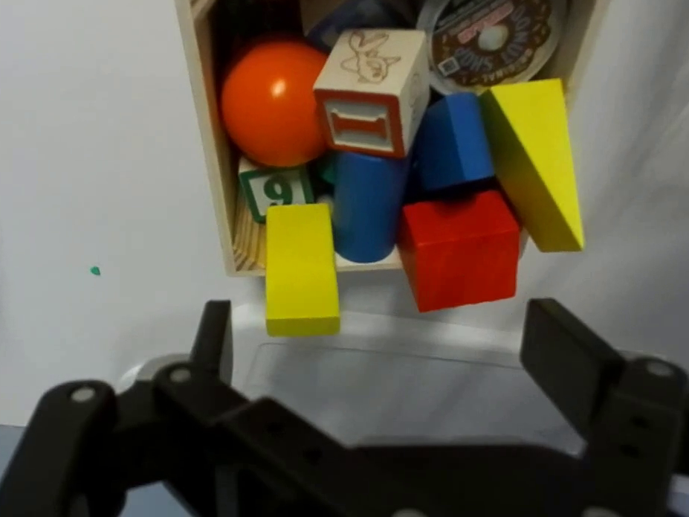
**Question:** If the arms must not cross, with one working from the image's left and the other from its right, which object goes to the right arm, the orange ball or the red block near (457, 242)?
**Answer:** the red block

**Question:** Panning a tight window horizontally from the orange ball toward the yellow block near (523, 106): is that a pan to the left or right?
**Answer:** right

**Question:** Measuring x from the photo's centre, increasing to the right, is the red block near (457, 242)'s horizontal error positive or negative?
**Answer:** positive

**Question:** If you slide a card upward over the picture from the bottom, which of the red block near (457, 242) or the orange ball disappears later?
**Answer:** the orange ball

